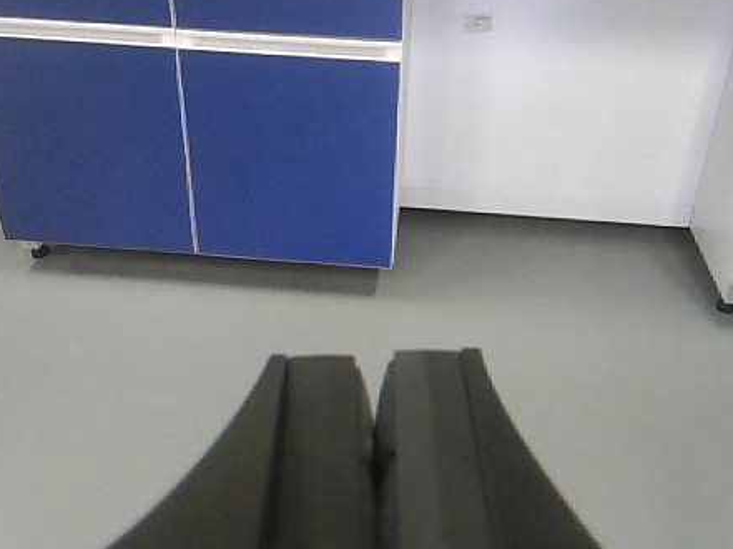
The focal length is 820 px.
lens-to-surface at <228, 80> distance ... 4.6 feet
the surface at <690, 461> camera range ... 4.3 feet
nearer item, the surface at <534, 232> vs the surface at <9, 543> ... the surface at <9, 543>
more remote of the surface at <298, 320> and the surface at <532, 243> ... the surface at <532, 243>
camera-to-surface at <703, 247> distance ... 5.8 feet
